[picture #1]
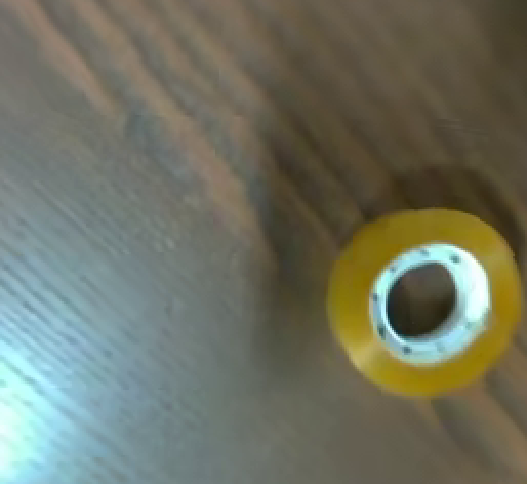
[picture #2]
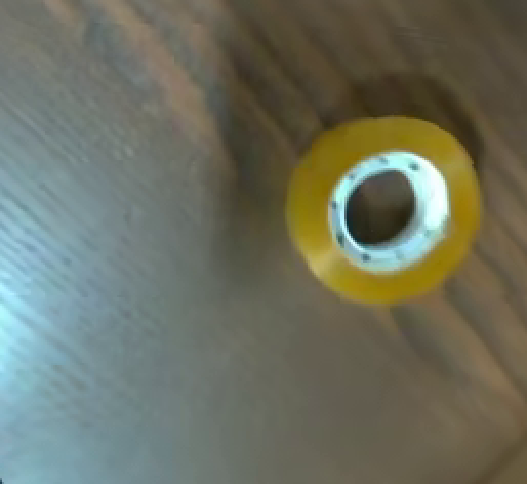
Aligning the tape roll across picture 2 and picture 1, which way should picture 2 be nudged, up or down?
down

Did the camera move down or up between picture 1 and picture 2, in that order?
down

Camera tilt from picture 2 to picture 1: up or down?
up

